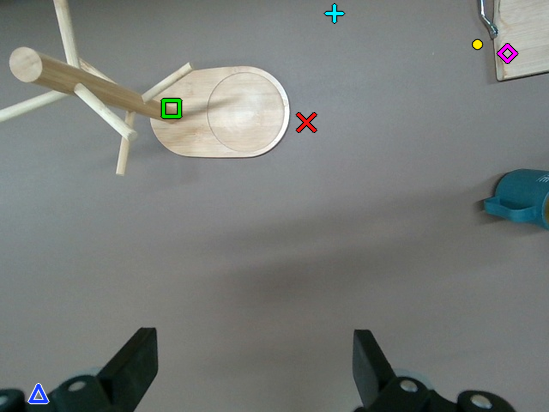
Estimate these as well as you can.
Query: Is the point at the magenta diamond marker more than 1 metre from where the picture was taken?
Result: No.
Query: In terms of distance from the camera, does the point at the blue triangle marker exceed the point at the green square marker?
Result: Yes.
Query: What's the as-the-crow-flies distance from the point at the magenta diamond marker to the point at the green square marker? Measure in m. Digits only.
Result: 0.495
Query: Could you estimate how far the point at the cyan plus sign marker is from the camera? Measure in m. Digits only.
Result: 0.485
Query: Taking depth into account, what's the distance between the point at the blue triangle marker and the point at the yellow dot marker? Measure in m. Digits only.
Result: 0.944
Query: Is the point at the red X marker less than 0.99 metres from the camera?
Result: Yes.
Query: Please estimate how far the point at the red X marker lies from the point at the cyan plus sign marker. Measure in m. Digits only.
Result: 0.161
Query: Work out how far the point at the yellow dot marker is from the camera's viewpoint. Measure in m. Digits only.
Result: 0.481
